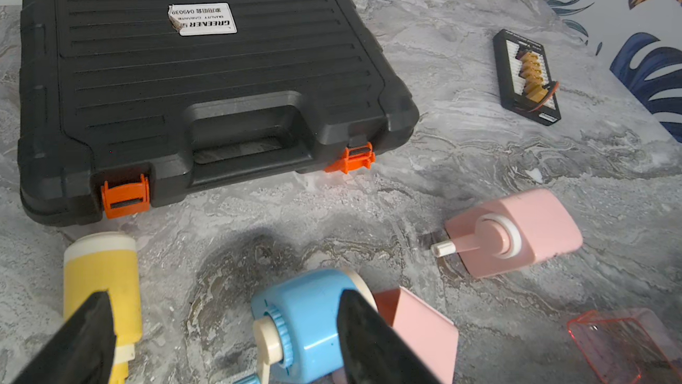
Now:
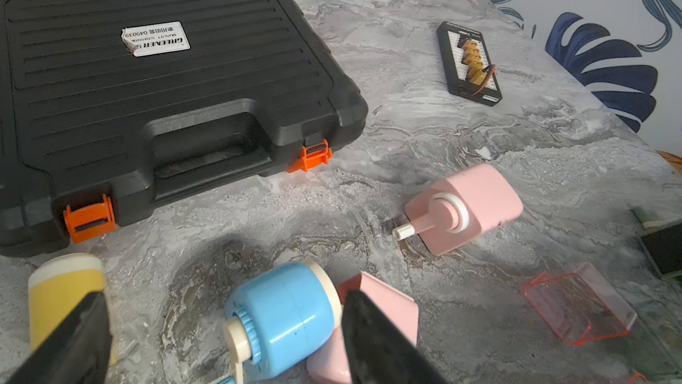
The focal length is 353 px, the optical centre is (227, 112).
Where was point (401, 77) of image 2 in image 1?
[451, 84]
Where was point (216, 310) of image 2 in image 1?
[243, 303]
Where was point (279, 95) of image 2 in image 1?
[327, 91]
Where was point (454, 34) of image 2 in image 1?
[512, 44]
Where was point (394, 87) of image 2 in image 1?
[442, 94]
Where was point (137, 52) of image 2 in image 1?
[183, 31]
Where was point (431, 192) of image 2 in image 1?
[479, 211]
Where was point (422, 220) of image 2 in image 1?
[466, 239]
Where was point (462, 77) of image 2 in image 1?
[518, 91]
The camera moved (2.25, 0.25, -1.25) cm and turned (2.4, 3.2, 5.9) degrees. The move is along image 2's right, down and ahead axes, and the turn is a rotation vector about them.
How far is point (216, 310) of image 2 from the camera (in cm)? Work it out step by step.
Match in image 1: (243, 303)
Lens distortion: small, but non-square pixels can throw off triangulation
Depth by eye ≈ 30.7 cm
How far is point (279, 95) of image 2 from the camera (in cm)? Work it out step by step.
Match in image 1: (327, 91)
Lens distortion: small
Corrected for the turn = (327, 91) rotated by (-2.4, -3.2, -5.9) degrees = (304, 97)
Disparity in x = 304 - 279 = 25 px
Pixels from centre = 304 - 227 = 77 px
Depth = (focal length · move right - pixels from centre · move ahead) / disparity = (353 · 2.25 - 77 · (-1.25)) / 25 = (794.25 - (-96.25)) / 25 = 890.5 / 25 = 35.6 cm
